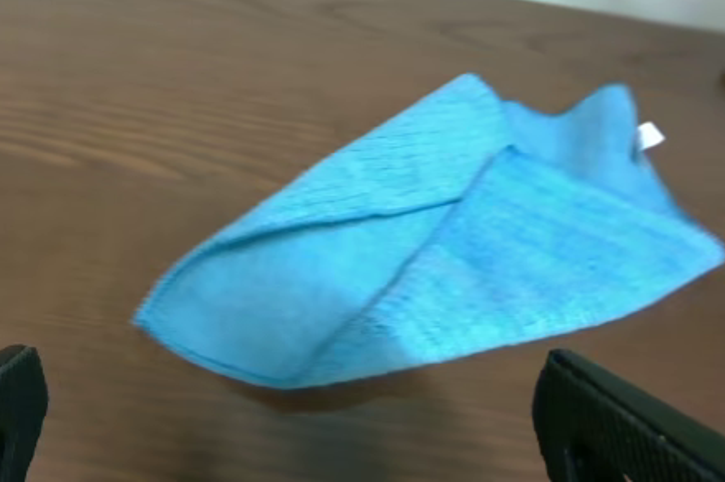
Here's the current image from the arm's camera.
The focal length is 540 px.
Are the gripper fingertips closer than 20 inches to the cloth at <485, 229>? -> Yes.
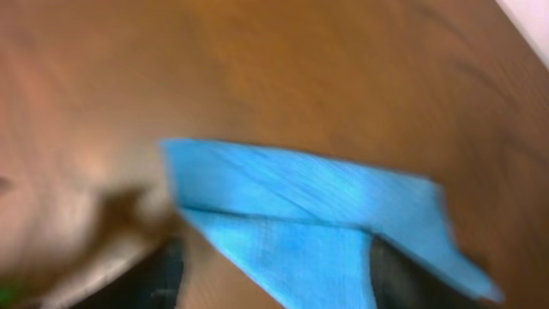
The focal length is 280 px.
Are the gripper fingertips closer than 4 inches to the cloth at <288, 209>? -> No.
